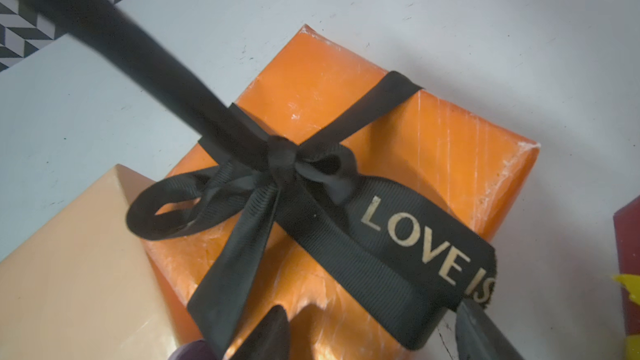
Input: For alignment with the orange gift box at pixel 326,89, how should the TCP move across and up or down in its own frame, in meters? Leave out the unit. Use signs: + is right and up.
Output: -0.012, 0.054
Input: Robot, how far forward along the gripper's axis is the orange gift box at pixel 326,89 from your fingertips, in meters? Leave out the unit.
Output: 0.079
